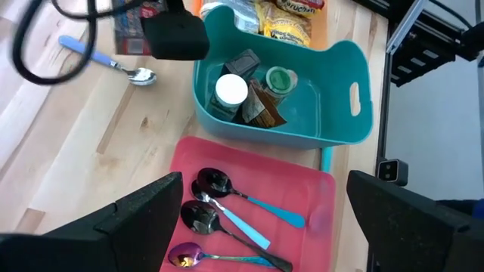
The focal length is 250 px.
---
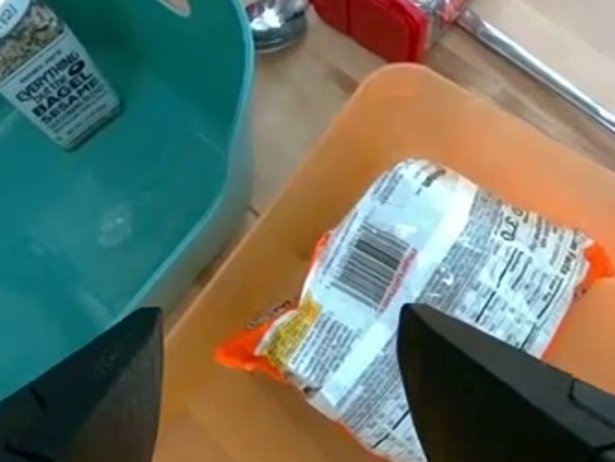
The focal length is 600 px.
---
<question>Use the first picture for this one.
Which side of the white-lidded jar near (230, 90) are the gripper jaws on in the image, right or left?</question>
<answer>right</answer>
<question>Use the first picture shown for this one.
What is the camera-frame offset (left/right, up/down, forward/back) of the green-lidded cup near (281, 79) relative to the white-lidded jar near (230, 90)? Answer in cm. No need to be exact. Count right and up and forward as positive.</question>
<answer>7, 2, 3</answer>
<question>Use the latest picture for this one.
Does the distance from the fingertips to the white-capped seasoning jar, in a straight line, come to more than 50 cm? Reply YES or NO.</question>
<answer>NO</answer>
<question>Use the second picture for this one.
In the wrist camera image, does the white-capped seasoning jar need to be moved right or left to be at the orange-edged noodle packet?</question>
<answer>right</answer>
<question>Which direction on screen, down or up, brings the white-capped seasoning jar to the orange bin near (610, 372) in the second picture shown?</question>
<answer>down</answer>
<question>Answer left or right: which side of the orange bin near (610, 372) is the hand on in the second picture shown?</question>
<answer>left</answer>
